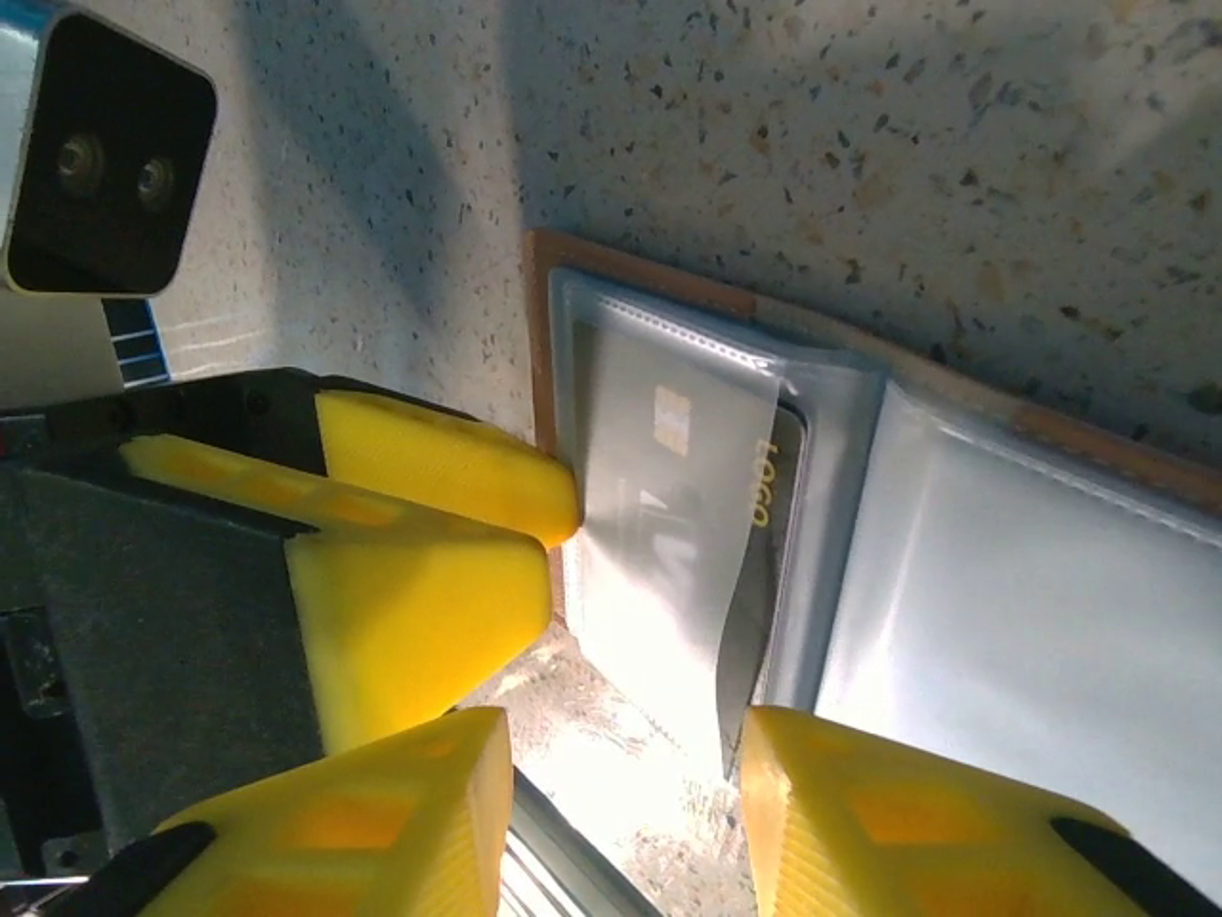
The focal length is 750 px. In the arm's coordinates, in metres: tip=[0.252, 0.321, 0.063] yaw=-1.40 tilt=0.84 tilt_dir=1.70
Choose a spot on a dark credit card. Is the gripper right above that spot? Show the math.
Dark credit card: pixel (753, 606)
Spot straight below the gripper: (821, 608)
Offset right in the image ≈ -0.013 m
Offset up in the image ≈ -0.006 m
Image right, in the arm's axes = (cos(yaw), sin(yaw)) = (cos(-1.40), sin(-1.40)) = (0.170, -0.985)
Image up, in the arm's axes = (-sin(yaw), cos(yaw)) = (0.985, 0.170)
Move = offset right · image right + offset up · image up = -0.013 · (0.170, -0.985) + (-0.006) · (0.985, 0.170) = (-0.008, 0.012) m
New position = tip + move = (0.252, 0.321) + (-0.008, 0.012) = (0.244, 0.333) m
Length of the move = √((-0.008)² + 0.012²) = 0.014 m
Lined up (within 0.02 m)? 0.014 < 0.02, so yes
